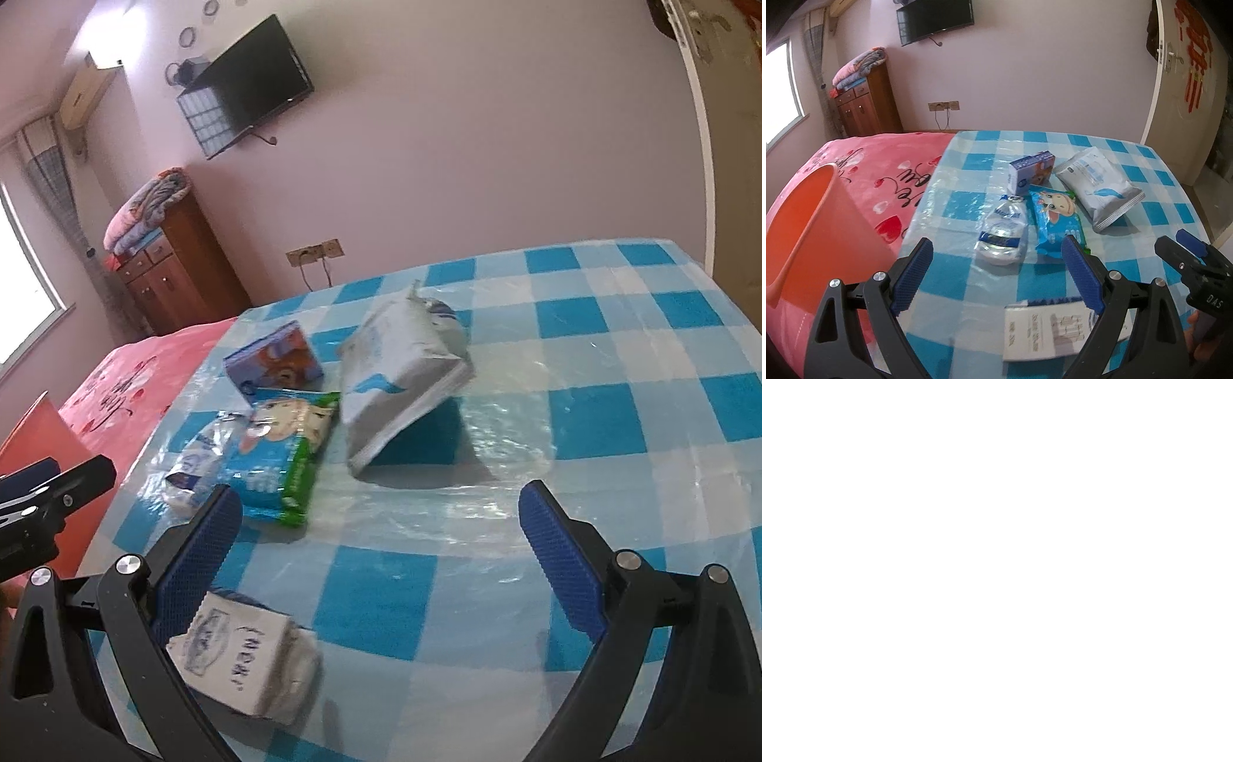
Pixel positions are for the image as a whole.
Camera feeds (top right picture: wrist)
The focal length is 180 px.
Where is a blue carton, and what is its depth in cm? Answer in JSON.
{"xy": [1030, 172], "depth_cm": 24.8}
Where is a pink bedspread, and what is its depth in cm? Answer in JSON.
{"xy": [862, 163], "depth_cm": 58.8}
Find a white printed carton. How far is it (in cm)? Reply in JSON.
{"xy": [1053, 330], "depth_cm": 11.4}
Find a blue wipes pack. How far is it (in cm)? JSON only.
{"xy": [1058, 221], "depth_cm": 20.3}
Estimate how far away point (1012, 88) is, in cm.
123.7
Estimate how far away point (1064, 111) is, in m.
1.238
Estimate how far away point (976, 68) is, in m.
1.175
